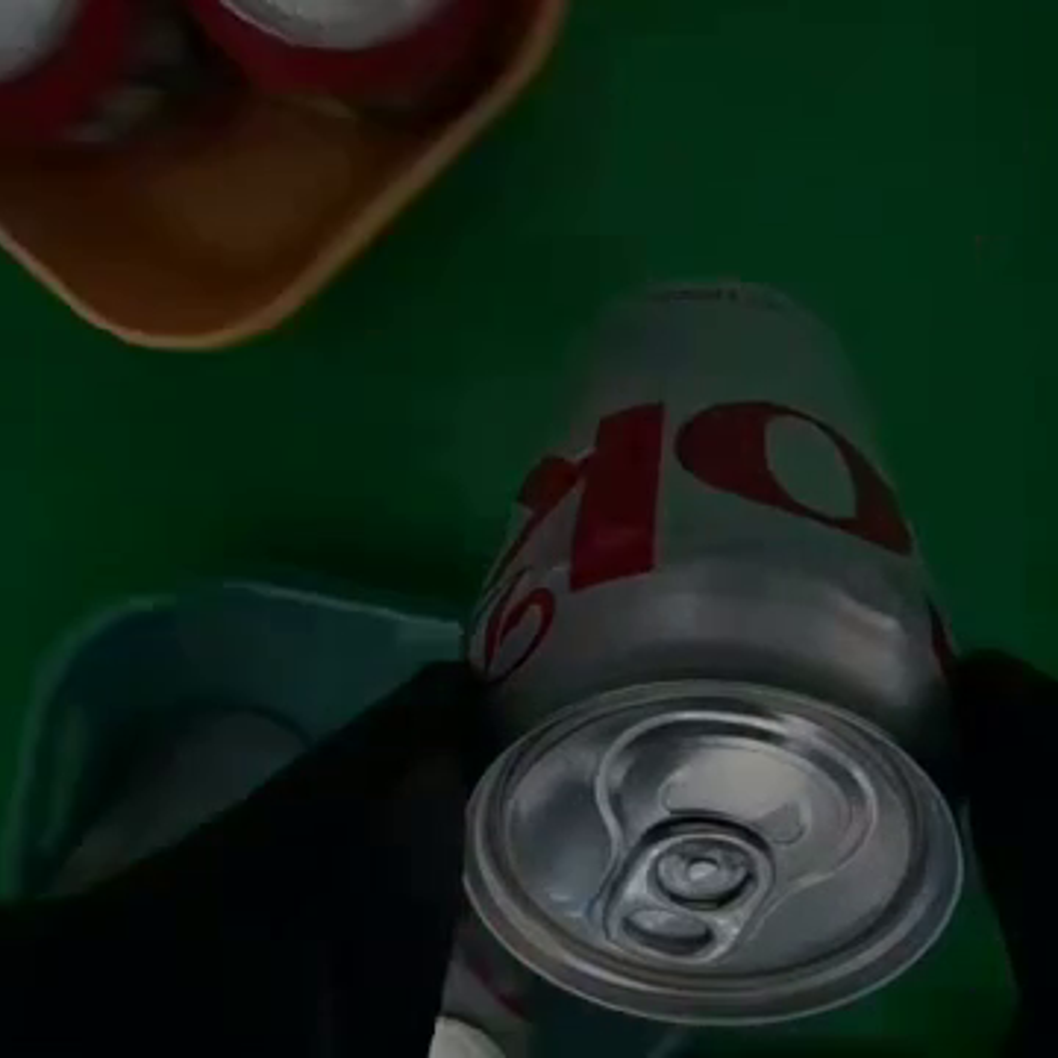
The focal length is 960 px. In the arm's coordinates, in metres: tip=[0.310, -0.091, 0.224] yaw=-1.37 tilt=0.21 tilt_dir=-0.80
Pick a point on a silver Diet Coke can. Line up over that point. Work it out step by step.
Silver Diet Coke can: pixel (703, 709)
Where the gripper would land: (694, 705)
Error right in the image ≈ -0.003 m
Error up in the image ≈ 0.007 m
Image right, in the arm's axes = (cos(yaw), sin(yaw)) = (cos(-1.37), sin(-1.37)) = (0.199, -0.980)
Image up, in the arm's axes = (-sin(yaw), cos(yaw)) = (0.980, 0.199)
Move = error right × image right + error up × image up = -0.003 × (0.199, -0.980) + 0.007 × (0.980, 0.199) = (0.006, 0.004) m
New position = tip + move = (0.310, -0.091) + (0.006, 0.004) = (0.316, -0.087) m
Distance to move = √(0.006² + 0.004²) = 0.007 m
Lined up to begin with (within 0.02 m)? 0.007 < 0.02, so yes
